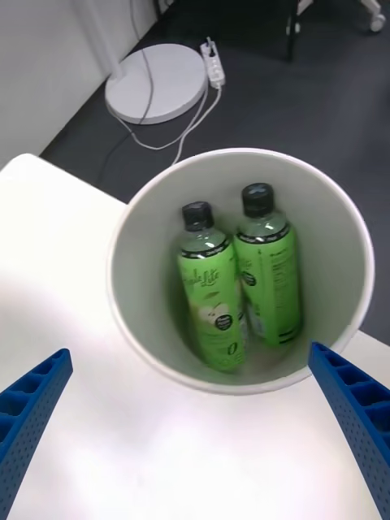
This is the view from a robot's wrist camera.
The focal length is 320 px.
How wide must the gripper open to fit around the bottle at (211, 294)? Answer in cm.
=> approx. 6.2 centimetres
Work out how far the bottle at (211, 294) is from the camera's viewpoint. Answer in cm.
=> approx. 34.0 centimetres
